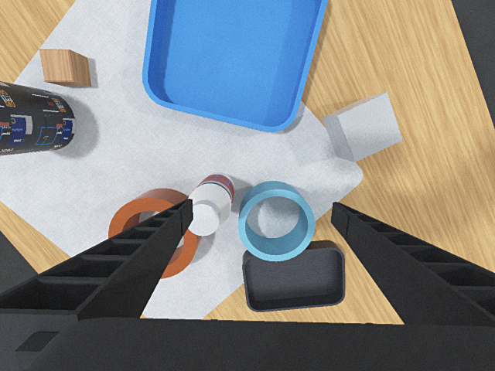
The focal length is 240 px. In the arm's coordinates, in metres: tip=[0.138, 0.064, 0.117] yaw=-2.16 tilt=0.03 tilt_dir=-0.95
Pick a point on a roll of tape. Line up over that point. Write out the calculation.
Roll of tape: pixel (283, 243)
Spot straight below the gripper: (255, 173)
Offset right in the picture ≈ 0.039 m
Offset up in the picture ≈ -0.091 m
Picture right, in the arm's axes = (cos(yaw), sin(yaw)) = (cos(-2.16), sin(-2.16)) = (-0.556, -0.831)
Picture up, in the arm's axes = (-sin(yaw), cos(yaw)) = (0.831, -0.556)
Move = offset right × picture right + offset up × picture up = 0.039 × (-0.556, -0.831) + (-0.091) × (0.831, -0.556) = (-0.097, 0.018) m
New position = tip + move = (0.138, 0.064) + (-0.097, 0.018) = (0.041, 0.082) m
Length of the move = √((-0.097)² + 0.018²) = 0.099 m
Already lined up (within 0.02 m)? 0.099 ≥ 0.02, so no
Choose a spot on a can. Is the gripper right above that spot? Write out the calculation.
Can: pixel (33, 120)
Spot straight below the gripper: (255, 173)
Offset right in the picture ≈ -0.228 m
Offset up in the picture ≈ 0.063 m
Picture right, in the arm's axes = (cos(yaw), sin(yaw)) = (cos(-2.16), sin(-2.16)) = (-0.556, -0.831)
Picture up, in the arm's axes = (-sin(yaw), cos(yaw)) = (0.831, -0.556)
Move = offset right × picture right + offset up × picture up = -0.228 × (-0.556, -0.831) + 0.063 × (0.831, -0.556) = (0.179, 0.154) m
New position = tip + move = (0.138, 0.064) + (0.179, 0.154) = (0.317, 0.218) m
Length of the move = √(0.179² + 0.154²) = 0.236 m
Lined up (within 0.02 m)? 0.236 ≥ 0.02, so no
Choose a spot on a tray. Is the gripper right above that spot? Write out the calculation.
Tray: pixel (232, 58)
Spot straight below the gripper: (255, 173)
Offset right in the picture ≈ -0.031 m
Offset up in the picture ≈ 0.139 m
Picture right, in the arm's axes = (cos(yaw), sin(yaw)) = (cos(-2.16), sin(-2.16)) = (-0.556, -0.831)
Picture up, in the arm's axes = (-sin(yaw), cos(yaw)) = (0.831, -0.556)
Move = offset right × picture right + offset up × picture up = -0.031 × (-0.556, -0.831) + 0.139 × (0.831, -0.556) = (0.133, -0.052) m
New position = tip + move = (0.138, 0.064) + (0.133, -0.052) = (0.271, 0.012) m
Length of the move = √(0.133² + (-0.052)²) = 0.143 m
Lined up (within 0.02 m)? 0.143 ≥ 0.02, so no
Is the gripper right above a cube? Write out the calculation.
Cube: pixel (363, 127)
Spot straight below the gripper: (255, 173)
Offset right in the picture ≈ 0.111 m
Offset up in the picture ≈ 0.060 m
Picture right, in the arm's axes = (cos(yaw), sin(yaw)) = (cos(-2.16), sin(-2.16)) = (-0.556, -0.831)
Picture up, in the arm's axes = (-sin(yaw), cos(yaw)) = (0.831, -0.556)
Move = offset right × picture right + offset up × picture up = 0.111 × (-0.556, -0.831) + 0.060 × (0.831, -0.556) = (-0.012, -0.126) m
New position = tip + move = (0.138, 0.064) + (-0.012, -0.126) = (0.126, -0.062) m
Length of the move = √((-0.012)² + (-0.126)²) = 0.127 m
Lined up (within 0.02 m)? 0.127 ≥ 0.02, so no
